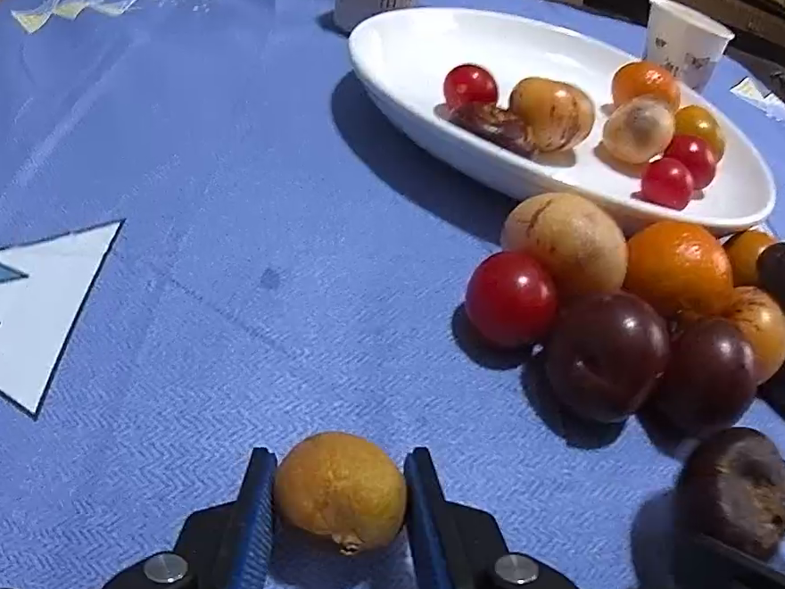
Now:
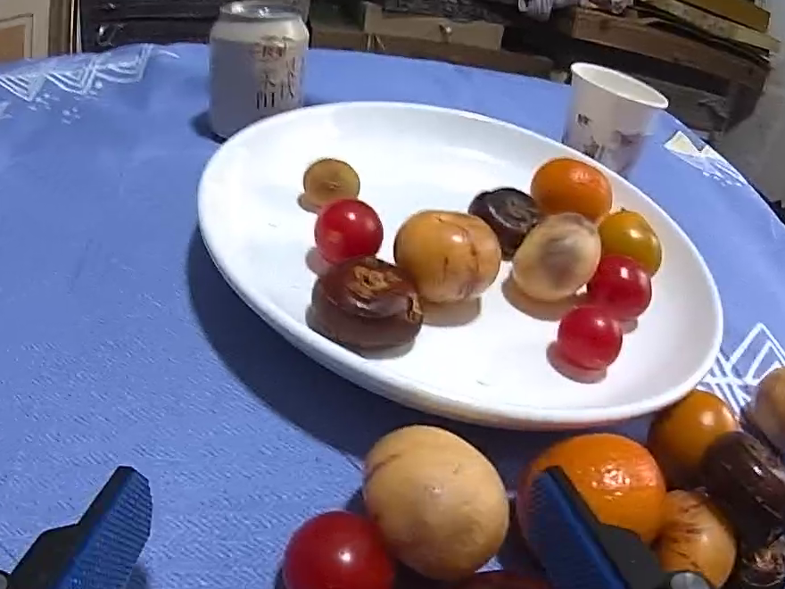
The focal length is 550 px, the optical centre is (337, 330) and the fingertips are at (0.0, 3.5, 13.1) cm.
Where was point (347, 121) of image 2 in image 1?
[462, 21]
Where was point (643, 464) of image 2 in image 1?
[714, 250]
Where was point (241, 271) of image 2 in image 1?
[395, 92]
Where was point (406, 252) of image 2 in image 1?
[520, 102]
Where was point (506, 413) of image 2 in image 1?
[611, 200]
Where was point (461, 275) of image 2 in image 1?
[564, 121]
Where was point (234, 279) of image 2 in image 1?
[387, 100]
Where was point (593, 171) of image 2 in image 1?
[668, 75]
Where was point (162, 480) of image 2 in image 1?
[325, 241]
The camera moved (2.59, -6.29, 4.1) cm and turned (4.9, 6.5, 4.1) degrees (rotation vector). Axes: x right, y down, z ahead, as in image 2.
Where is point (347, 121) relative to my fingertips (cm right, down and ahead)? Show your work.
Match in image 1: (462, 21)
Lens distortion: too large to triangulate
Depth by eye ≈ 31.5 cm
Right of the camera ≈ 0.6 cm
Down from the camera ≈ -12.6 cm
From the fingertips = (right, down, depth) - fingertips = (0.6, -12.6, 31.5) - (0.0, 3.5, 13.1) = (0.6, -16.1, 18.4) cm
Is that point where the fingertips would close? no
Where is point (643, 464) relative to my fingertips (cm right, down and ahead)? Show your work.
Match in image 1: (714, 250)
Lens distortion: too large to triangulate
Depth by eye ≈ 13.6 cm
Right of the camera ≈ 8.7 cm
Down from the camera ≈ 3.8 cm
From the fingertips = (right, down, depth) - fingertips = (8.7, 3.8, 13.6) - (0.0, 3.5, 13.1) = (8.7, 0.3, 0.5) cm
Is that point where the fingertips would close? no
